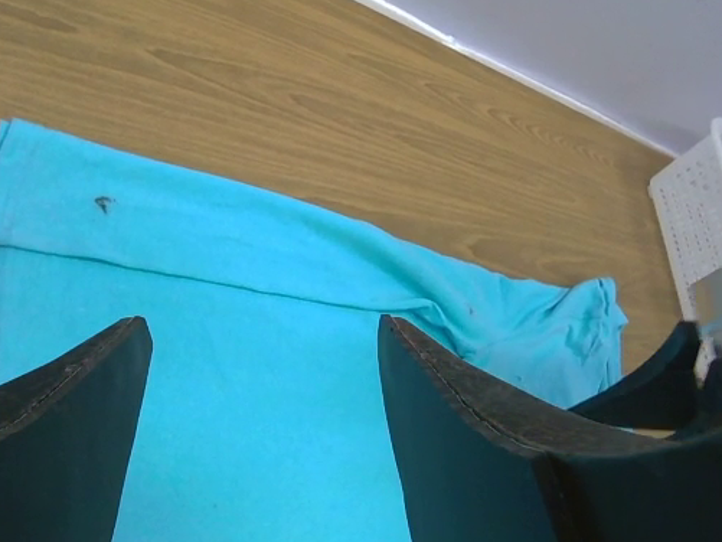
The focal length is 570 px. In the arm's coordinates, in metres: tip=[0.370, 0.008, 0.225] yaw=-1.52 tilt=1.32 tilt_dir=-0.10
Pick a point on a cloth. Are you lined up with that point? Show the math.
Cloth: pixel (263, 495)
Spot straight below the gripper: (92, 416)
Gap right in the picture ≈ 0.111 m
Gap up in the picture ≈ -0.043 m
Picture right, in the arm's axes = (cos(yaw), sin(yaw)) = (cos(-1.52), sin(-1.52)) = (0.051, -0.999)
Picture up, in the arm's axes = (-sin(yaw), cos(yaw)) = (0.999, 0.051)
Move = gap right × picture right + gap up × picture up = 0.111 × (0.051, -0.999) + (-0.043) × (0.999, 0.051) = (-0.037, -0.113) m
Goal = tip + move = (0.370, 0.008) + (-0.037, -0.113) = (0.333, -0.105) m
Length of the move = √((-0.037)² + (-0.113)²) = 0.119 m
Lined up (within 0.02 m)? 0.119 ≥ 0.02, so no
